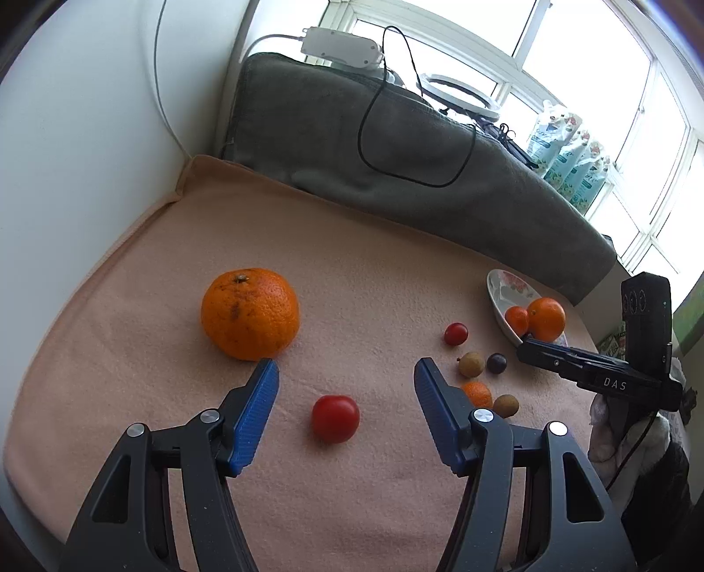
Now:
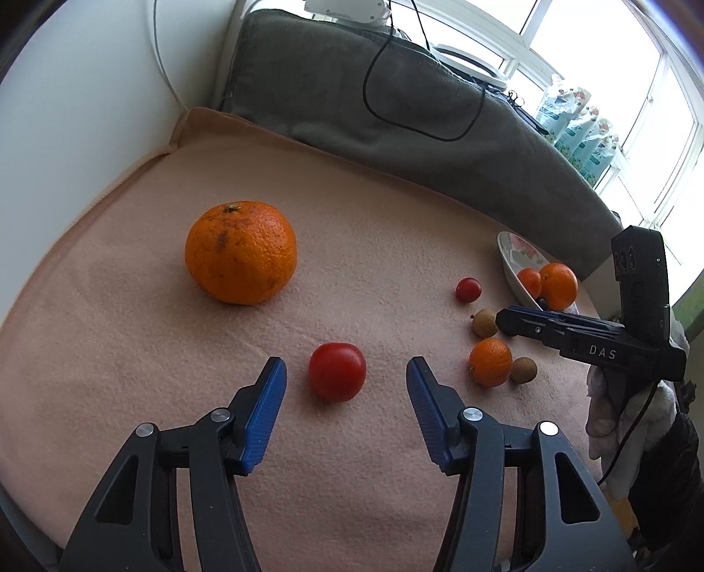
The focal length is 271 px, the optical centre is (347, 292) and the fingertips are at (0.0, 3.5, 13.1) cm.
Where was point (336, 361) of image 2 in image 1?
[334, 411]
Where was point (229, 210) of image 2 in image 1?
[239, 281]
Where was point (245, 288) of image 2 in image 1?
[256, 351]
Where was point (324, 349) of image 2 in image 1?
[324, 401]
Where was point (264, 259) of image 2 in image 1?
[272, 326]
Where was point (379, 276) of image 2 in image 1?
[373, 327]
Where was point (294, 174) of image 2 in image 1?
[294, 224]
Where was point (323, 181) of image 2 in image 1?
[322, 230]
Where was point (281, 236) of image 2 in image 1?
[286, 305]
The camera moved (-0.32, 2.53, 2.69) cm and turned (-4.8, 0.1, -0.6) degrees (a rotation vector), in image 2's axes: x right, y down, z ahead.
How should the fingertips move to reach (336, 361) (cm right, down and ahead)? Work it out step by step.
Match in image 1: (334, 411)
Lens distortion: too large to triangulate
Estimated depth ≈ 13.5 cm
Right of the camera = (x - centre x) · depth / focal length = (336 - 347) · 13.5 / 271 = -0.5 cm
Down from the camera = (y - centre y) · depth / focal length = (361 - 292) · 13.5 / 271 = 3.4 cm
Offset = (right, down, depth) - fingertips = (-0.5, 3.4, 13.5) - (0.0, 3.5, 13.1) = (-0.5, -0.1, 0.4) cm
Is that point where the fingertips would close? yes
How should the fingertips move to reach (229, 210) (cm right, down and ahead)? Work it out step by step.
Match in image 1: (239, 281)
Lens distortion: too large to triangulate
Estimated depth ≈ 14.4 cm
Right of the camera ≈ -6.9 cm
Down from the camera ≈ -4.8 cm
Offset = (right, down, depth) - fingertips = (-6.9, -4.8, 14.4) - (0.0, 3.5, 13.1) = (-6.9, -8.3, 1.3) cm
Is that point where the fingertips would close? no
